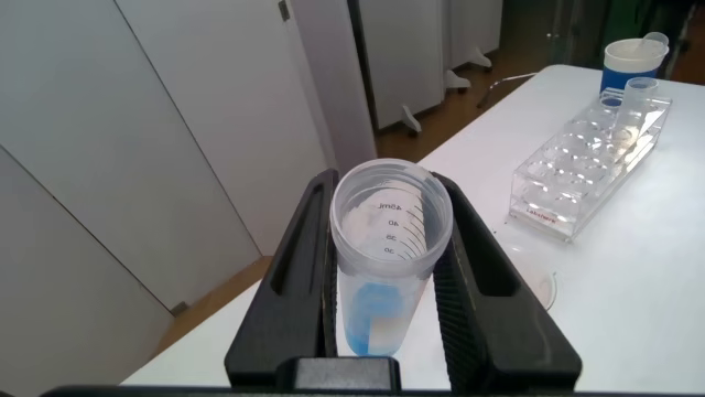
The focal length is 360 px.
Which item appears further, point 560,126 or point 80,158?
point 80,158

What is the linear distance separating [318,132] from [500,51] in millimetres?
1870

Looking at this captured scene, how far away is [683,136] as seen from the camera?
1.673 feet

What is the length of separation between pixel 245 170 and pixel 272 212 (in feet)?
0.661

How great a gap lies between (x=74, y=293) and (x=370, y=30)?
1479 mm

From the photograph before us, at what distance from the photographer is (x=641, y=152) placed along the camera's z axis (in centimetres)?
48.7

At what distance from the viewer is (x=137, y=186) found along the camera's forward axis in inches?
42.77

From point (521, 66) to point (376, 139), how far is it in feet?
3.475

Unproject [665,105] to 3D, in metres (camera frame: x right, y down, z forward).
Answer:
(0.418, -0.120, 0.461)

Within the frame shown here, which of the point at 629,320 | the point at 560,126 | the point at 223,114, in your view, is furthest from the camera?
the point at 223,114

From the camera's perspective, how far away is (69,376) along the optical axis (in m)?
1.009

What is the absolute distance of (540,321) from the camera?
7.2cm

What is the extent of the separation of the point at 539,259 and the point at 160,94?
3.410ft

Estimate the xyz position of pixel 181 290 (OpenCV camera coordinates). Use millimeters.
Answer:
(-627, 354, 1346)

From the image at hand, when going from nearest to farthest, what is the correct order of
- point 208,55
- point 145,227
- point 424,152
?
point 208,55 < point 145,227 < point 424,152

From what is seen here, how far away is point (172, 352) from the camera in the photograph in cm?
42.7

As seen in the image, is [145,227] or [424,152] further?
[424,152]

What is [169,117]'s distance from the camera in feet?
3.476

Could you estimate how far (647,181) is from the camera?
464mm

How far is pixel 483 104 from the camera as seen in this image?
77.72 inches

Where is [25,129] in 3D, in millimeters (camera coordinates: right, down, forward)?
(-792, -167, 872)

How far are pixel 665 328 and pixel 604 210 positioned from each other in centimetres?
15.5

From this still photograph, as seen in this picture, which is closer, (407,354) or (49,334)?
(407,354)
